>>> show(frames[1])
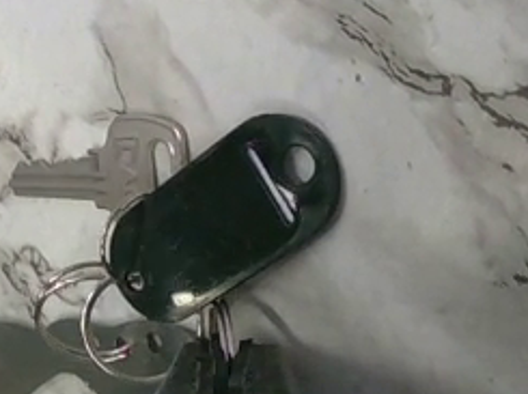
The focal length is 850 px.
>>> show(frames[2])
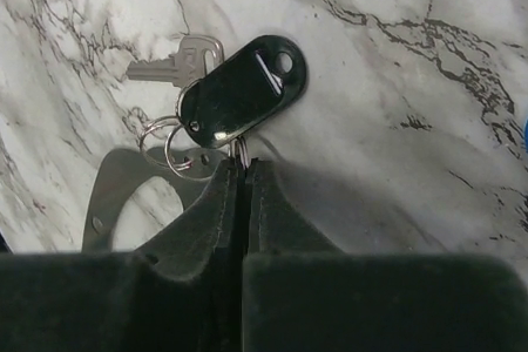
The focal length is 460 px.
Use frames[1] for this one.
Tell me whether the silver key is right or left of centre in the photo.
left
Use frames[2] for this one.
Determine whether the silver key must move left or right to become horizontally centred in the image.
right
